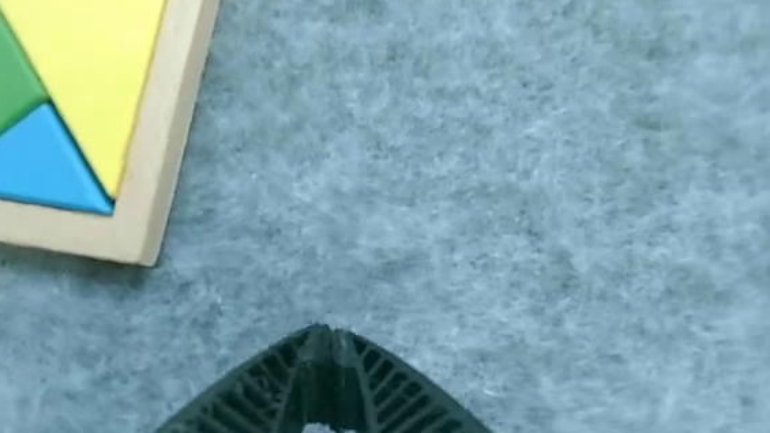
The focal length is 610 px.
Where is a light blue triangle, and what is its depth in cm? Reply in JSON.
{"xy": [22, 165], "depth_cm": 14.9}
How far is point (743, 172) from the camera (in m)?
0.135
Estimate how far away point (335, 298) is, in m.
0.143
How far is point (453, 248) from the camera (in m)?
0.141
